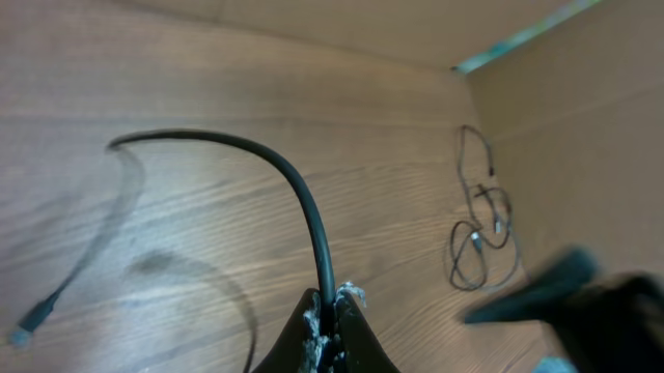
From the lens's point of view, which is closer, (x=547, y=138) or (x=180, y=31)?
(x=180, y=31)

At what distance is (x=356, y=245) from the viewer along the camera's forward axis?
1.923 feet

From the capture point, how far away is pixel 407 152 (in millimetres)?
734

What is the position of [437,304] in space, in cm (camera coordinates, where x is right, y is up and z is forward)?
(20.8, -23.5, 67.2)

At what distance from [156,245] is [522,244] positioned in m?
0.895

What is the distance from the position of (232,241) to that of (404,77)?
56.8cm

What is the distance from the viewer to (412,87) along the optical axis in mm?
807

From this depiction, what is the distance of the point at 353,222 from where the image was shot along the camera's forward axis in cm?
59.4

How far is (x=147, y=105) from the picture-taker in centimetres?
43.6

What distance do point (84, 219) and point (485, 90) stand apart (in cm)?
96.9

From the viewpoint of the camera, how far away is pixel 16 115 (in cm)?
35.4

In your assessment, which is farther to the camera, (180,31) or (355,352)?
(180,31)

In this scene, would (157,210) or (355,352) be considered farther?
(157,210)

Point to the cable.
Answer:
(323, 244)

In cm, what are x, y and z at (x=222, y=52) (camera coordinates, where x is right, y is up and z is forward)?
(-17.2, 21.0, 52.2)

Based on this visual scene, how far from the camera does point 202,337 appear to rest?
40.8 centimetres

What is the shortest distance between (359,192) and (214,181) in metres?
0.263

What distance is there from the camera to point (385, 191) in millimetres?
663
